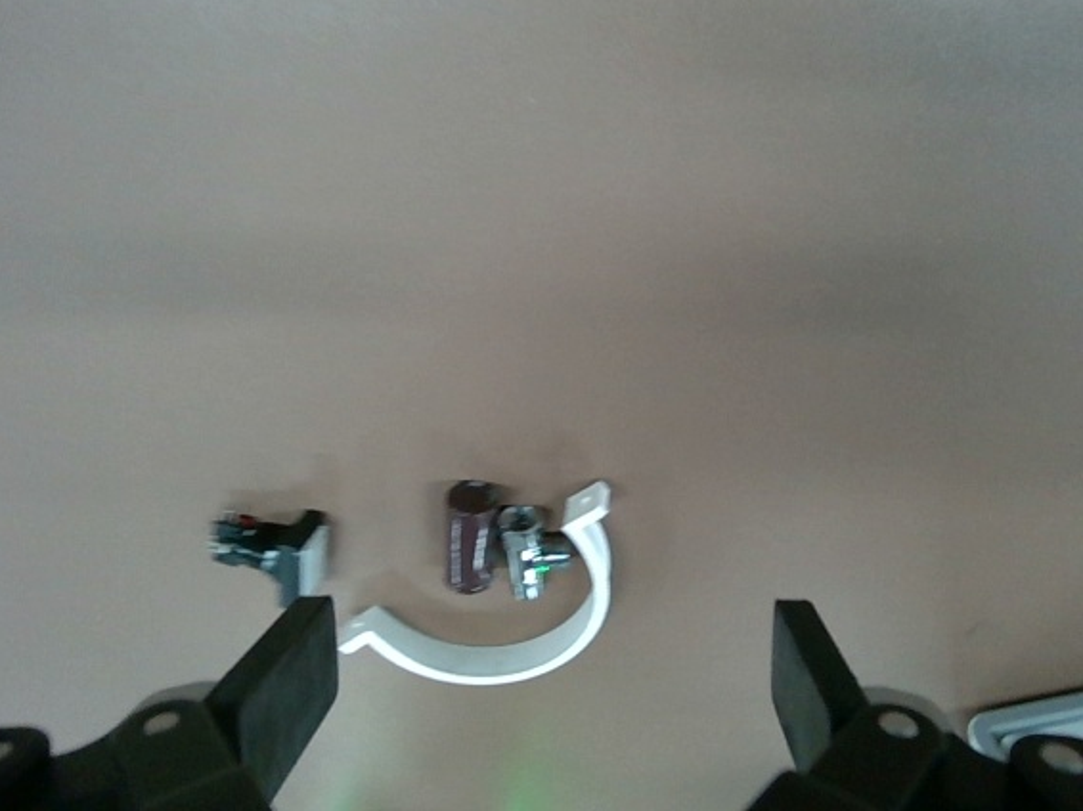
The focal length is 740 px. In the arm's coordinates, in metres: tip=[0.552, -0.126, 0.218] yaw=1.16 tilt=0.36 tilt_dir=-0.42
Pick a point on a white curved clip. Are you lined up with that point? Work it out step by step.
White curved clip: at (477, 666)
Going straight down, the gripper lands at: (579, 290)
Gap right in the image: about -0.074 m
Gap up in the image: about -0.251 m
Image right, in the arm's axes = (cos(yaw), sin(yaw)) = (cos(1.16), sin(1.16)) = (0.399, 0.917)
Image up, in the arm's axes = (-sin(yaw), cos(yaw)) = (-0.917, 0.399)
Move = gap right * image right + gap up * image up = -0.074 * (0.399, 0.917) + (-0.251) * (-0.917, 0.399) = (0.201, -0.168) m
New position = tip + move = (0.552, -0.126) + (0.201, -0.168) = (0.753, -0.294) m
Distance to move = sqrt(0.201^2 + (-0.168)^2) = 0.262 m
Lined up (within 0.02 m)? 0.262 >= 0.02, so no
